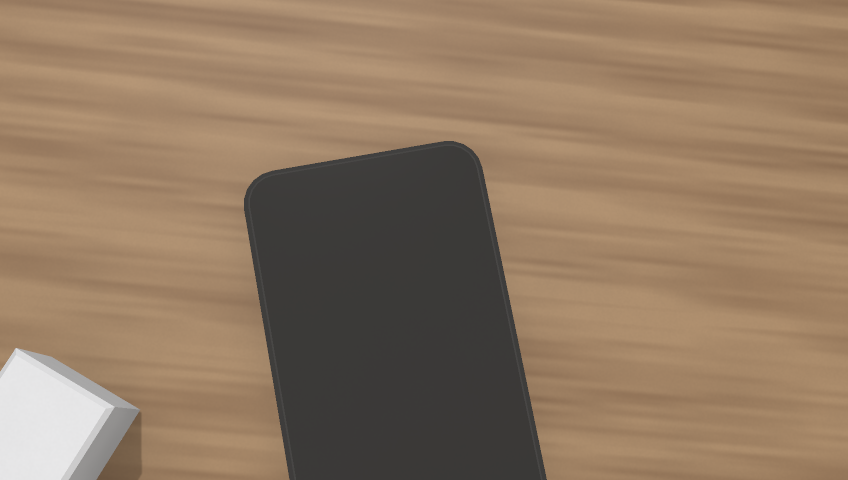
Input: Depth reading at the point at (377, 428)?
Output: 31.4cm
Input: Tell me how far into the scene the point at (279, 333) sits, measured from the camera.
Output: 31.7cm
Input: What's the depth of the point at (367, 375) in this frame?
Output: 31.6cm
